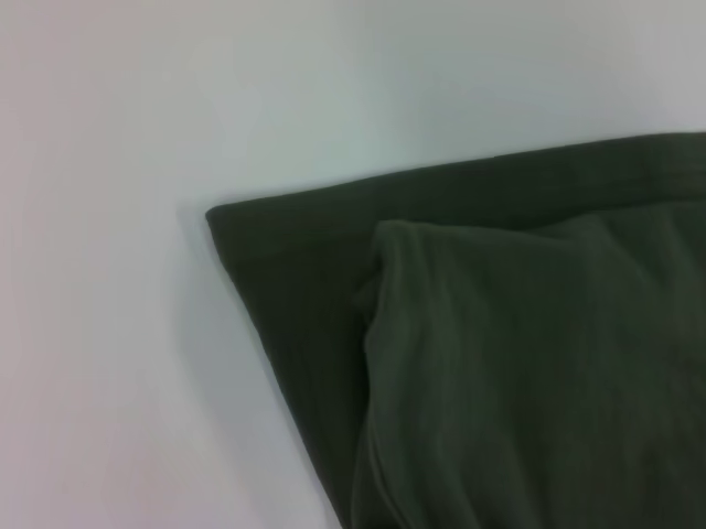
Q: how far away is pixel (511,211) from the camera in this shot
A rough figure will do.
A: The camera is separated from pixel (511,211) by 0.25 metres.
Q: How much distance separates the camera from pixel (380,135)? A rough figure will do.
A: In this image, the depth of pixel (380,135) is roughly 0.25 metres.
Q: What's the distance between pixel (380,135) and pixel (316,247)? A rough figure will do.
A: Between pixel (380,135) and pixel (316,247), the distance is 0.06 metres.
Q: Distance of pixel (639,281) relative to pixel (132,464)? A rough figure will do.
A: The straight-line distance between pixel (132,464) and pixel (639,281) is 0.19 metres.
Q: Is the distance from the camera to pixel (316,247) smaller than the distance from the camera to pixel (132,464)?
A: no
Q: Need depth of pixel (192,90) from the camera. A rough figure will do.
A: Pixel (192,90) appears at a camera distance of 0.24 metres.
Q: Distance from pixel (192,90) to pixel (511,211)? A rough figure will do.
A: The Euclidean distance from pixel (511,211) to pixel (192,90) measures 0.12 metres.
